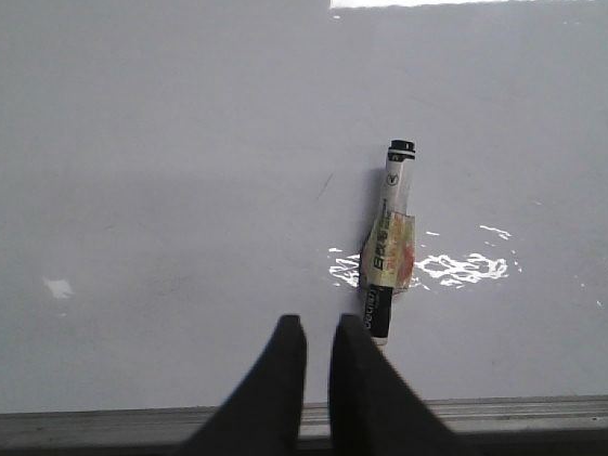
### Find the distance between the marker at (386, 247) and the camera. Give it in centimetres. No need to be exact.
28

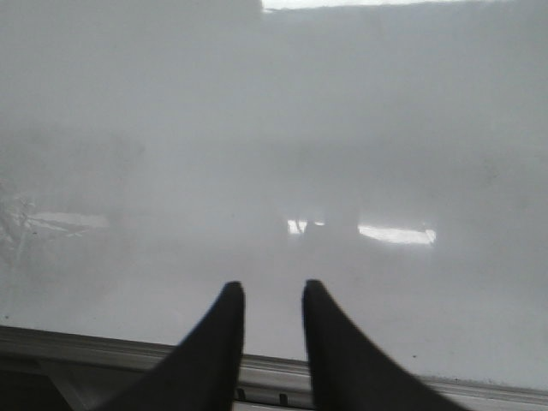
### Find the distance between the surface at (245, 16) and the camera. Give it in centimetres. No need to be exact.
28

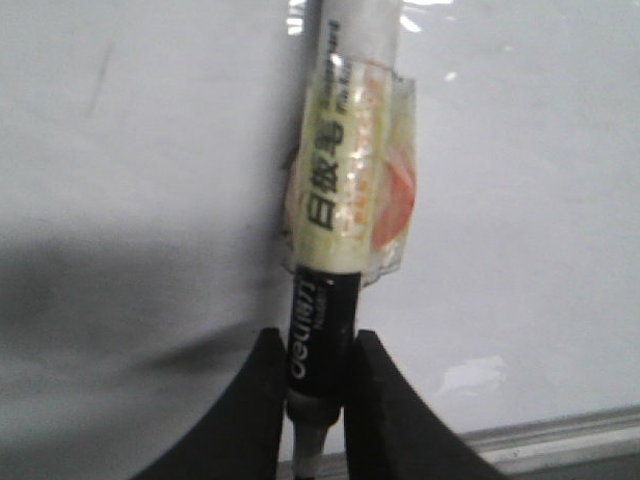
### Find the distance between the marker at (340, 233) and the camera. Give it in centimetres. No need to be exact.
10

